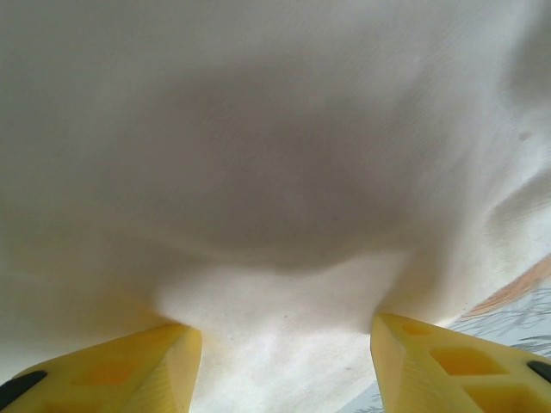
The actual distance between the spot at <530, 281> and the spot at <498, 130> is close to 64 mm.
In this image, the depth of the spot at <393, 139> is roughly 61 mm.
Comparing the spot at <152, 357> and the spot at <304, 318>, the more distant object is the spot at <304, 318>.
